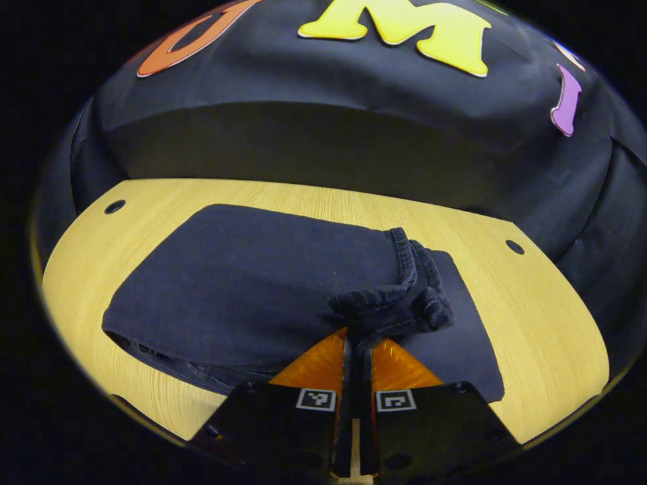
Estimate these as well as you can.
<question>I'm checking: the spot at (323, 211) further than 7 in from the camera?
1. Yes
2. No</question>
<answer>1.</answer>
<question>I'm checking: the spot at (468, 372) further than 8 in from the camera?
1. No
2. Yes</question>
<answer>1.</answer>
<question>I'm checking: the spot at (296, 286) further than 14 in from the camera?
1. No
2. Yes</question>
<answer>1.</answer>
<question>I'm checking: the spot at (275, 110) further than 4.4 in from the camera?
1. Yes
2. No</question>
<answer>1.</answer>
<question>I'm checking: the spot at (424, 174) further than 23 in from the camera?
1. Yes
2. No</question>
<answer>2.</answer>
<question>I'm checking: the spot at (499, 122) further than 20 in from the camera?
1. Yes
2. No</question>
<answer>2.</answer>
